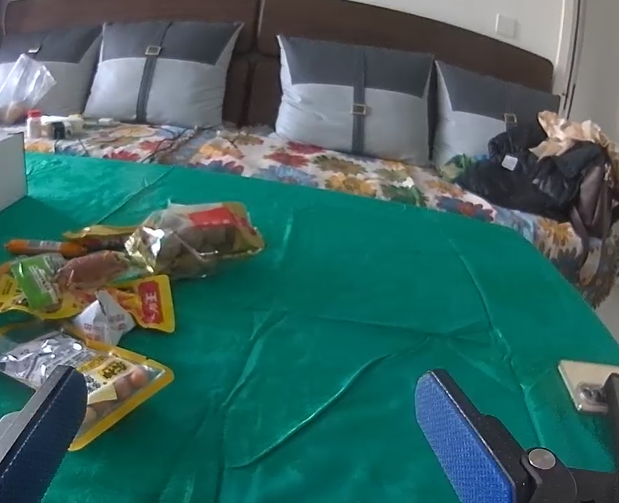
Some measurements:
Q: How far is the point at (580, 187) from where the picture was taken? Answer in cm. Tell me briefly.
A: Somewhere near 109.7 cm.
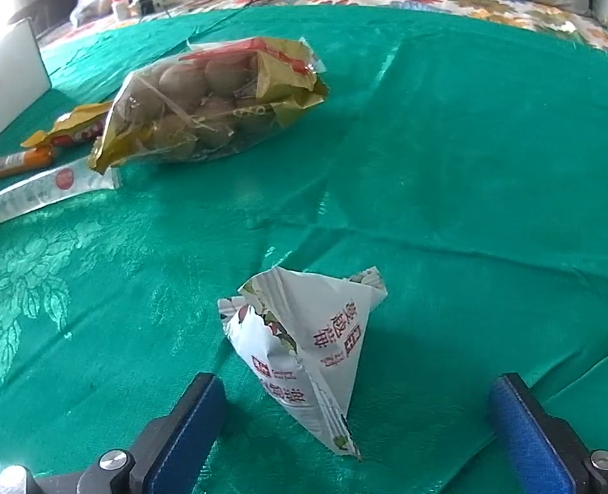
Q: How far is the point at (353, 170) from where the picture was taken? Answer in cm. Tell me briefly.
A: Somewhere near 18.6 cm.
